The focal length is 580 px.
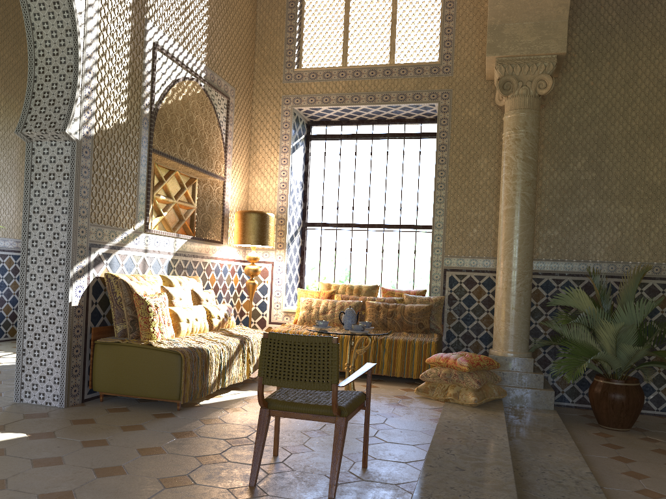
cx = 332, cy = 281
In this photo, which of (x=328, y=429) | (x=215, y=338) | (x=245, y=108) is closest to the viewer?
(x=328, y=429)

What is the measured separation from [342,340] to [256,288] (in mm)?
2042

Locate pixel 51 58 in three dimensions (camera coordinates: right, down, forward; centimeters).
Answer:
(-329, -260, 672)

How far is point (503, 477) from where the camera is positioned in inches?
197

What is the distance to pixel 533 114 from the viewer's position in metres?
9.28

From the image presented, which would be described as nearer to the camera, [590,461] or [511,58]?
[590,461]

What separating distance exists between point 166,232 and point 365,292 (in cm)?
379

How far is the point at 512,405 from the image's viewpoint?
8942 mm

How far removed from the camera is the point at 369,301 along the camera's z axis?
10.3 meters

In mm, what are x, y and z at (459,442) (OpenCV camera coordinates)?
(1329, 1688, 6052)

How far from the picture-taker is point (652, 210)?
962cm

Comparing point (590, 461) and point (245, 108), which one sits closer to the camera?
point (590, 461)

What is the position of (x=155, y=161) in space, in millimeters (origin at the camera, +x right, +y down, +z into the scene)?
(-2682, -1814, 8682)

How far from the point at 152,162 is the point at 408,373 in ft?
16.8

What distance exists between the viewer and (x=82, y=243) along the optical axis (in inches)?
270

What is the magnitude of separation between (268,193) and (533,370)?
19.4 ft

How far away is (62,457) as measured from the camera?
4.97m

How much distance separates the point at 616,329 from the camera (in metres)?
8.30

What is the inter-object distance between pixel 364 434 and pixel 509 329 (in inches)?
197

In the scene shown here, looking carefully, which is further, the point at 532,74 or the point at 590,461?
the point at 532,74

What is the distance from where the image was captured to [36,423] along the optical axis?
596 centimetres

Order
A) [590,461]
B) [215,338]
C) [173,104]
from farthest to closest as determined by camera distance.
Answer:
[173,104] > [215,338] > [590,461]

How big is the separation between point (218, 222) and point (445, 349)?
4.70m
